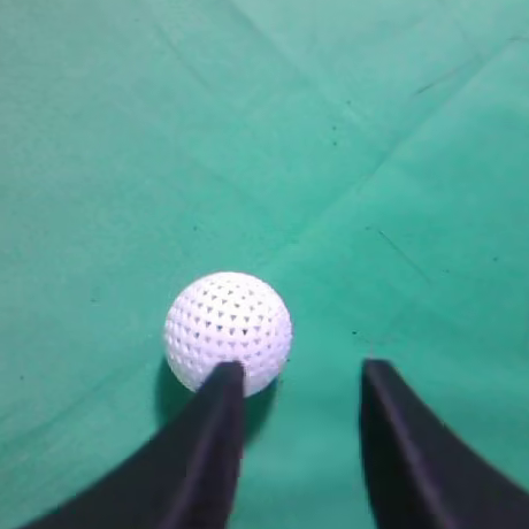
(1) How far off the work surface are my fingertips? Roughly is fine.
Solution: 84 millimeters
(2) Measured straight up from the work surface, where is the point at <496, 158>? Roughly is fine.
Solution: 0 millimeters
